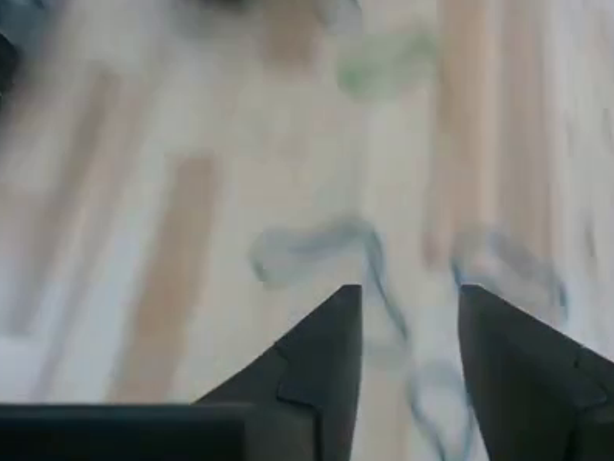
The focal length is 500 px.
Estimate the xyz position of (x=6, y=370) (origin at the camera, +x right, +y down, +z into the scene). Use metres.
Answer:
(-0.182, 0.085, 0.330)

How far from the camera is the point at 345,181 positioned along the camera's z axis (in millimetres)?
336

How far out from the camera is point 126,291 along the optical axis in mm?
335

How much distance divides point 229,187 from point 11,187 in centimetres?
16.1

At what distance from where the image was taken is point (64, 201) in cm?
36.9

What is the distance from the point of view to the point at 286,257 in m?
0.324

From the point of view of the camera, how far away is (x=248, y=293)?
319 millimetres

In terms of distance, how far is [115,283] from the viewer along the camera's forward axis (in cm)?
33.8

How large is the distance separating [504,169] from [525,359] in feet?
0.903

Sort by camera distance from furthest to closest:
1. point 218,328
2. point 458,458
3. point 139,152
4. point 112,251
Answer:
point 139,152, point 112,251, point 218,328, point 458,458

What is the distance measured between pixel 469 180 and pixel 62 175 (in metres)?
0.286

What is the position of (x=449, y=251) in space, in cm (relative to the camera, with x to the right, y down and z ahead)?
(8.9, 1.3, 30.5)

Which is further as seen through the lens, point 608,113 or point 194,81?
point 194,81

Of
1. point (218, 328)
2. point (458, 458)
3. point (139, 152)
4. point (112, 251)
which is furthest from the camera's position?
point (139, 152)

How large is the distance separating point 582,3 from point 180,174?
0.327 metres

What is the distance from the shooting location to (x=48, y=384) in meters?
0.321

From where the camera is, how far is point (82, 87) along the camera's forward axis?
0.406m

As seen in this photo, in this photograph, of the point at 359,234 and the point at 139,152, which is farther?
the point at 139,152

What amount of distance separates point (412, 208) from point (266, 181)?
100 millimetres

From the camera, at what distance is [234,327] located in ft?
1.027

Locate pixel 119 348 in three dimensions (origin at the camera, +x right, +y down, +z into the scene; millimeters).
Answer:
(-112, 72, 321)

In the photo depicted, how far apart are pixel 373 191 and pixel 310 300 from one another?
0.083 metres

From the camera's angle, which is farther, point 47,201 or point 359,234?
point 47,201
